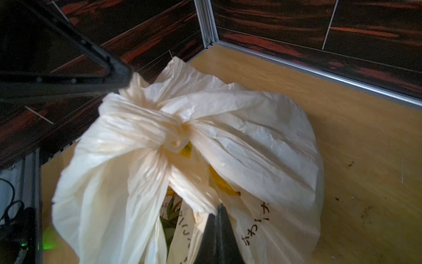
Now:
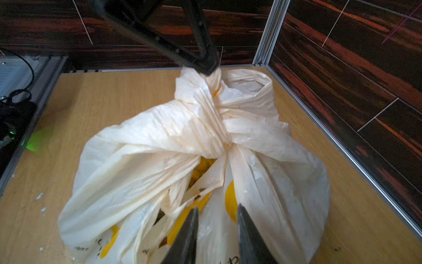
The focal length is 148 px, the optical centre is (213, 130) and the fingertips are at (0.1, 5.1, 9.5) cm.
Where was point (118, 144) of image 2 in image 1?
[75, 196]
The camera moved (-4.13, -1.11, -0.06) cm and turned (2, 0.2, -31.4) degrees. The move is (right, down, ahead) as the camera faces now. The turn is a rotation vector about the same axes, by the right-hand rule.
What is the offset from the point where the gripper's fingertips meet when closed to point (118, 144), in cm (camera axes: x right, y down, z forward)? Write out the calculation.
Match in image 1: (75, 196)
Lens distortion: small
Without the rotation = (75, 196) rotated by (-2, -0.2, 31.4) degrees = (57, 119)
Disparity in x = 57 − 118 = -61 px
Pixels from centre = 57 − 213 = -156 px
Depth = (focal length × move right − pixels from centre × move ahead) / disparity = (148 × (-4.13) − (-156) × (-0.06)) / (-61) = (-611.24 − 9.36) / (-61) = -620.6 / (-61) = 10.2 cm
Right of the camera = (x − centre x) × depth / focal length = (118 − 213) × 10.2 / 148 = -6.5 cm
Down from the camera = (y − centre y) × depth / focal length = (144 − 130) × 10.2 / 148 = 1.0 cm
From the fingertips = (right, down, depth) − fingertips = (-6.5, 1.0, 10.2) − (0.1, 5.1, 9.5) = (-6.6, -4.1, 0.7) cm
Would closing now pinch that exact spot? no
